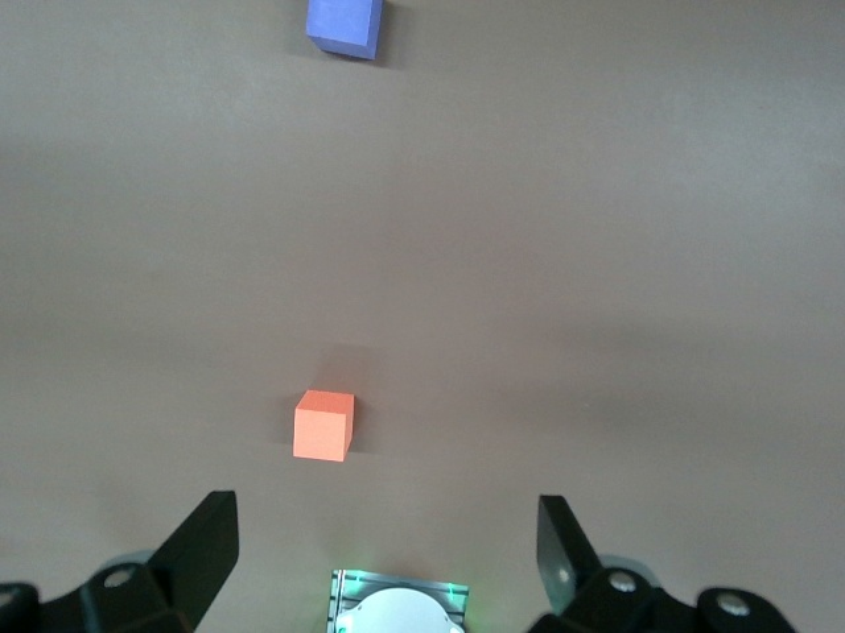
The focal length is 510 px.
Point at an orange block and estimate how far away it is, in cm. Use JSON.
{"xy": [324, 425], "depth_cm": 59.4}
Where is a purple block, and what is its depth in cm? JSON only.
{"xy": [345, 27], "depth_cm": 48.0}
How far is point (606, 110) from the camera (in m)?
0.551
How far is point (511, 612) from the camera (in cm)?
73.2
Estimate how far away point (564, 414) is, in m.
0.647
